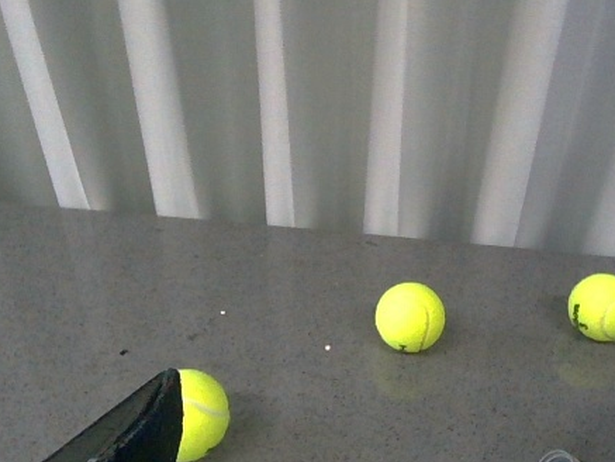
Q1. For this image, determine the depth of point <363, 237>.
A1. About 76.1 cm

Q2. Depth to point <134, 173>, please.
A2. About 81.9 cm

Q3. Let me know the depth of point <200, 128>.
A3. About 74.6 cm

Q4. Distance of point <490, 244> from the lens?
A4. About 73.8 cm

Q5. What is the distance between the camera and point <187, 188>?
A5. About 78.3 cm

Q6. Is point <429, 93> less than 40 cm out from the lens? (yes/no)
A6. No

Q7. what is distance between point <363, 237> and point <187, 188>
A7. About 24.7 cm

